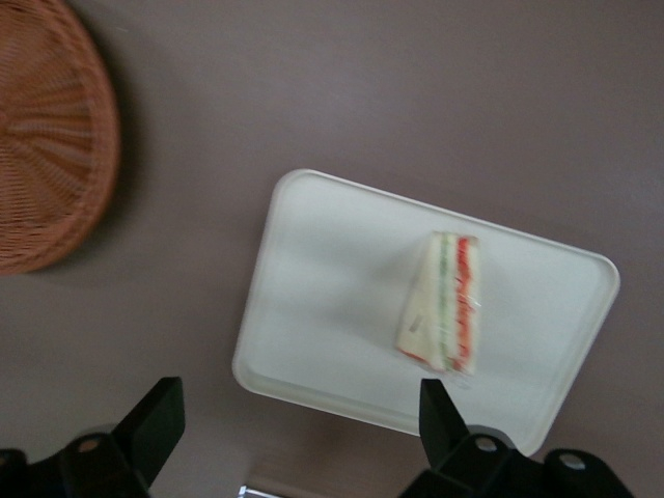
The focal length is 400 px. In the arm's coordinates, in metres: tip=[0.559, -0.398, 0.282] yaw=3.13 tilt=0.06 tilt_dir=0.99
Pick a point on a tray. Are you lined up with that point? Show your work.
Tray: at (342, 246)
Spot straight below the gripper: (330, 247)
Gap right in the picture ≈ 0.014 m
Gap up in the picture ≈ 0.001 m
Picture right, in the arm's axes = (cos(yaw), sin(yaw)) = (cos(3.13), sin(3.13)) = (-1.000, 0.012)
Picture up, in the arm's axes = (-sin(yaw), cos(yaw)) = (-0.012, -1.000)
Move = gap right · picture right + gap up · picture up = 0.014 · (-1.000, 0.012) + 0.001 · (-0.012, -1.000) = (-0.014, -0.001) m
Target = tip + move = (0.559, -0.398) + (-0.014, -0.001) = (0.545, -0.399) m
Length of the move = √((-0.014)² + (-0.001)²) = 0.014 m
Lined up (within 0.02 m)? 0.014 < 0.02, so yes
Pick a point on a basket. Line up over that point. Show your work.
Basket: at (58, 114)
Spot straight below the gripper: (330, 247)
Gap right in the picture ≈ -0.267 m
Gap up in the picture ≈ 0.138 m
Picture right, in the arm's axes = (cos(yaw), sin(yaw)) = (cos(3.13), sin(3.13)) = (-1.000, 0.012)
Picture up, in the arm's axes = (-sin(yaw), cos(yaw)) = (-0.012, -1.000)
Move = gap right · picture right + gap up · picture up = -0.267 · (-1.000, 0.012) + 0.138 · (-0.012, -1.000) = (0.265, -0.141) m
Target = tip + move = (0.559, -0.398) + (0.265, -0.141) = (0.824, -0.539) m
Length of the move = √(0.265² + (-0.141)²) = 0.300 m
Lined up before the move (within 0.02 m)? 0.300 ≥ 0.02, so no
